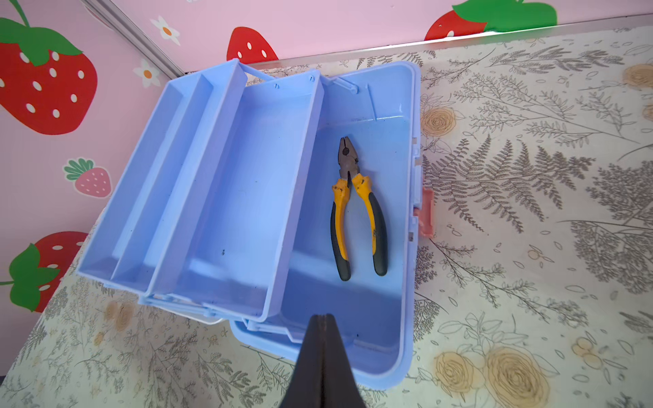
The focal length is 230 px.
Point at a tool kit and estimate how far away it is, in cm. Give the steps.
Pixel: (239, 233)
Opposite edges: (236, 337), (326, 77)
Span in the image = √((326 − 236)² + (337 − 77)²) = 275 px
Actual span ≈ 25.8 cm
Depth = focal length × actual span ÷ span in the image = 230 × 25.8 ÷ 275 = 21.6 cm
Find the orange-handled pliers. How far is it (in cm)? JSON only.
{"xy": [348, 157], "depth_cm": 28.5}
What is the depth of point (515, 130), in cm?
24.0
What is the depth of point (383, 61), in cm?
34.7
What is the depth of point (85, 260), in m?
0.22
